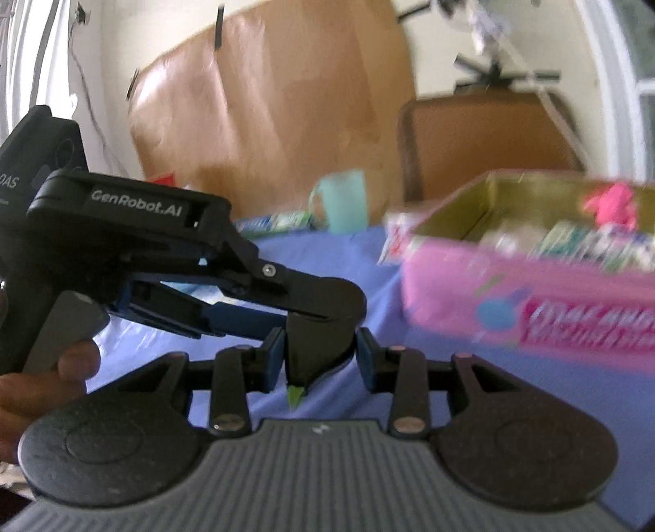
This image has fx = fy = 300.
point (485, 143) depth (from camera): 451 millimetres
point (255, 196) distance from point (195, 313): 549 millimetres
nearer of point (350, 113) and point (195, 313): point (195, 313)
